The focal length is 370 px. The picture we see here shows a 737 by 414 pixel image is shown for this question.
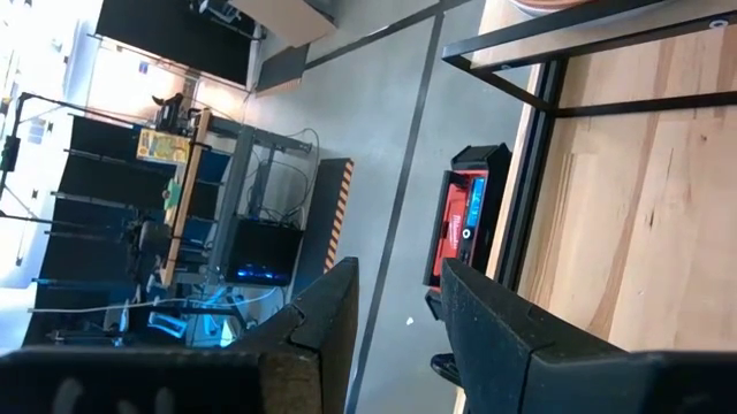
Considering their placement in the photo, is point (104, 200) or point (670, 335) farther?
point (104, 200)

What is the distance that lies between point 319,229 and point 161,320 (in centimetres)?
188.1

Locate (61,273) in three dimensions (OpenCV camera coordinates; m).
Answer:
(-2.852, 0.582, 3.399)

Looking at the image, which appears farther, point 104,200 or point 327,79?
point 104,200

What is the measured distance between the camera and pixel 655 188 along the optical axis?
12.59 inches

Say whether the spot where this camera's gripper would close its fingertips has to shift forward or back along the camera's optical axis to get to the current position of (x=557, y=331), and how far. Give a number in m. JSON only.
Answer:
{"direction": "back", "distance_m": 0.045}

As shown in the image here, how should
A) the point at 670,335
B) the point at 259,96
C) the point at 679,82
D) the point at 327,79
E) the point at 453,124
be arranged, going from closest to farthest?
the point at 670,335, the point at 679,82, the point at 453,124, the point at 327,79, the point at 259,96

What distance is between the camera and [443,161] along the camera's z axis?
178.6 centimetres

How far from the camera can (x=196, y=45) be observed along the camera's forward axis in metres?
4.530

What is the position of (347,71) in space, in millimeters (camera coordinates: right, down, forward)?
(-179, -1048, 2819)

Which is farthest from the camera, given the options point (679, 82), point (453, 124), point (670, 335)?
point (453, 124)

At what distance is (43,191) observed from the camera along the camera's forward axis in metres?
3.455

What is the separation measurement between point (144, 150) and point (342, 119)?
1385 mm

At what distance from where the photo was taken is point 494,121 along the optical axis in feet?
5.166

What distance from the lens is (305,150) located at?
10.302ft

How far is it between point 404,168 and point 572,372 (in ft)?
6.558

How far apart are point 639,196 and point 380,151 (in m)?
1.961

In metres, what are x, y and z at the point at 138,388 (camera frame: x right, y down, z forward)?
(-0.022, 0.017, 0.035)

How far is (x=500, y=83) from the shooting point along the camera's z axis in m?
0.357

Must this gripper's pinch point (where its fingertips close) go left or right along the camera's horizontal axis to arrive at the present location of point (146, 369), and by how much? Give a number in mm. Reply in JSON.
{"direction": "left", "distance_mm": 31}

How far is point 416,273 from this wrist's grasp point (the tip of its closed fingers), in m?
1.732

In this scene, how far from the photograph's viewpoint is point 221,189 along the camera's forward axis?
9.851 ft

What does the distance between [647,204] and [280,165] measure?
3449mm

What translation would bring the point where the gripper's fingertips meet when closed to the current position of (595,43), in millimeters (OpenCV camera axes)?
(137, -129, 132)

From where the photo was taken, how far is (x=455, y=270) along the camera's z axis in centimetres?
9.4

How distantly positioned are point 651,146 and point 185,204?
2.736m

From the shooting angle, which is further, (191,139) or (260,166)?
(260,166)
